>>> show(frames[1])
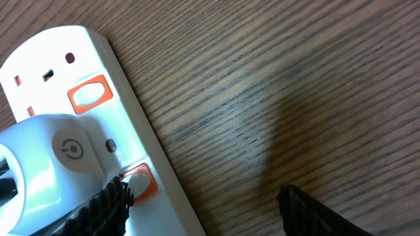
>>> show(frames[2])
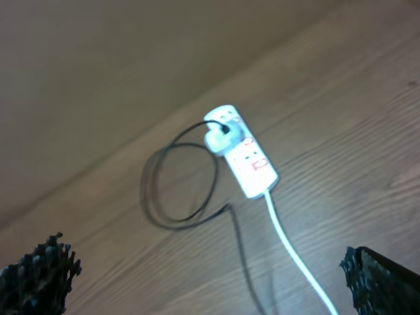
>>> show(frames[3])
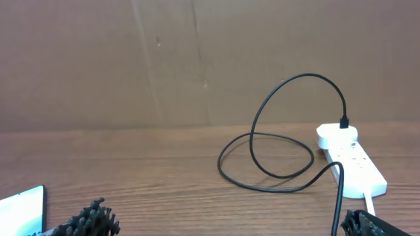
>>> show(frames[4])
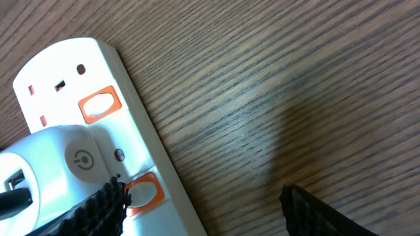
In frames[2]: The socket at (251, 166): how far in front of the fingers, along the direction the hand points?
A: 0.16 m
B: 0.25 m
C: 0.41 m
C
